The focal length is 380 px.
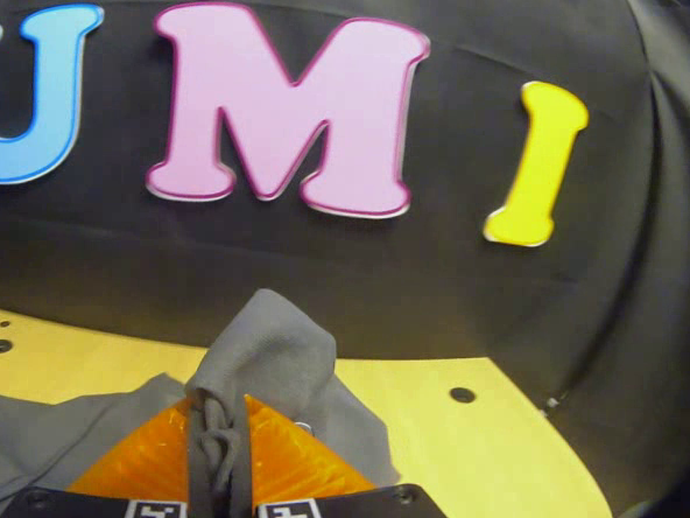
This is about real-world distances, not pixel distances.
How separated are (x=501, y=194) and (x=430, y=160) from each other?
0.154 metres

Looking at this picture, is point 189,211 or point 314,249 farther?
point 314,249

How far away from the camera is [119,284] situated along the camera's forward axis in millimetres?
528

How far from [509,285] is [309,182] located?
0.464 metres

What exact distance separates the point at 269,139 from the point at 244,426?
41.7 centimetres

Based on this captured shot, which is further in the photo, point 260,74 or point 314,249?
point 314,249

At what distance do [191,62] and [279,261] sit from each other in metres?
0.346

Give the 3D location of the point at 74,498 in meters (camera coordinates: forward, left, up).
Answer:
(0.052, 0.053, -0.065)

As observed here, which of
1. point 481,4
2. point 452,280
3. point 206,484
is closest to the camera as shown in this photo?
point 206,484

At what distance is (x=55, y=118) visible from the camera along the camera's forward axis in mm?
360

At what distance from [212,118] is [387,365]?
1.876 ft

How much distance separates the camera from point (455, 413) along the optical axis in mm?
574

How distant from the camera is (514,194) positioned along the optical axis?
0.585 metres

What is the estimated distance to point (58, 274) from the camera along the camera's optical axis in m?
0.493

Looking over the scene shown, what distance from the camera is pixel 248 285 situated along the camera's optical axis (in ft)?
1.878

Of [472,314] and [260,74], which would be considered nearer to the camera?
[260,74]

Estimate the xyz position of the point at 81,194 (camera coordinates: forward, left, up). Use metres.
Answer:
(0.432, 0.372, 0.106)

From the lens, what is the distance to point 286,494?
79mm

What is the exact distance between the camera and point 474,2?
1.423 ft

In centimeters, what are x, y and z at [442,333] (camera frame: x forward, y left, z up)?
(71.9, -20.1, -16.2)

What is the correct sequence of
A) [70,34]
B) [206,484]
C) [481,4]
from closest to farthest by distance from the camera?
1. [206,484]
2. [70,34]
3. [481,4]

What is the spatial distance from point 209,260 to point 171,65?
12.81 inches

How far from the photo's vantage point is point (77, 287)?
0.516 meters
